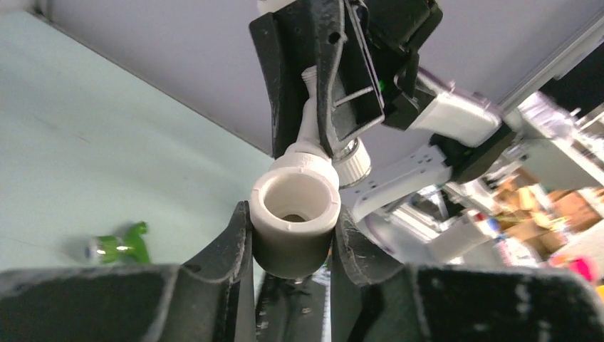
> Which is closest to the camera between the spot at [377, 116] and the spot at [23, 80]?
the spot at [377, 116]
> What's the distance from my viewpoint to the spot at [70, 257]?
15.8 inches
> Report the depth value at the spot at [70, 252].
16.0 inches
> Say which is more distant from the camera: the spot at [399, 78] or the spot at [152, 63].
the spot at [152, 63]
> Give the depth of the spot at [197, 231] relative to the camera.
20.8 inches
